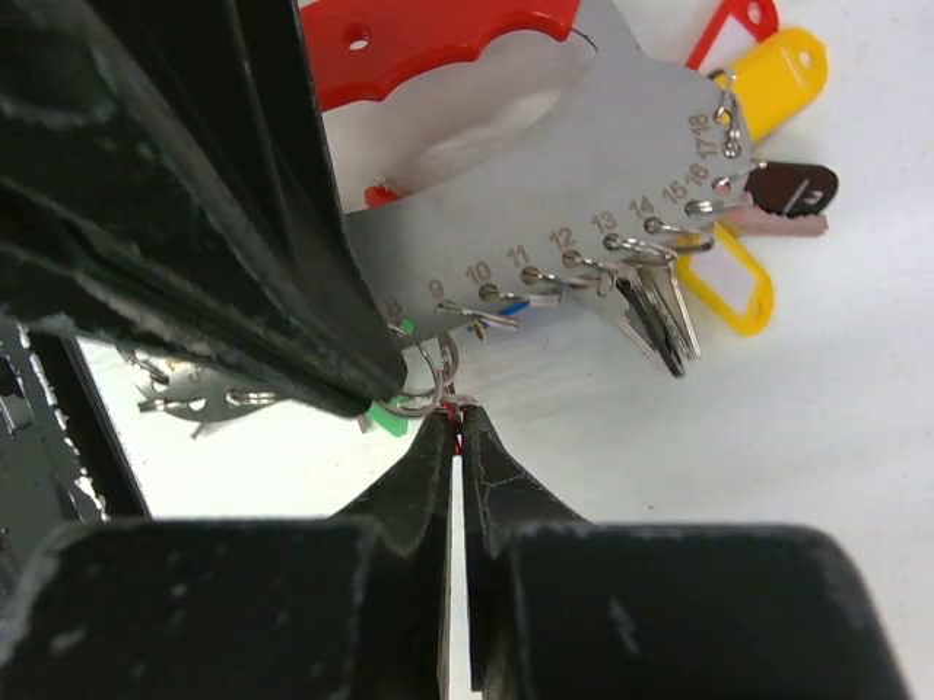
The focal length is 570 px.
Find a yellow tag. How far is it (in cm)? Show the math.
Position in the image: (724, 276)
Endpoints: (709, 305), (754, 260)
Size in pixels = √((754 − 709)² + (305 − 260)²) = 64 px
Real size ≈ 1.9 cm
Depth = focal length × real size ÷ size in pixels = 570 × 1.9 ÷ 64 = 16.9 cm
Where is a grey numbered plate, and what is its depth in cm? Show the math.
Position in the image: (628, 149)
Endpoints: (414, 326), (691, 70)
Size in pixels = √((691 − 414)² + (326 − 70)²) = 377 px
Real size ≈ 8.5 cm
Depth = focal length × real size ÷ size in pixels = 570 × 8.5 ÷ 377 = 12.9 cm
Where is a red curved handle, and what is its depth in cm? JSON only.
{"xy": [368, 44], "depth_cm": 12.6}
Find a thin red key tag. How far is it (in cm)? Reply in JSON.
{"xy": [740, 25], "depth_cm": 16.5}
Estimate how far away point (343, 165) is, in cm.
17.5
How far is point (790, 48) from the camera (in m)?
0.161
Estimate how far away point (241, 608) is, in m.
0.031
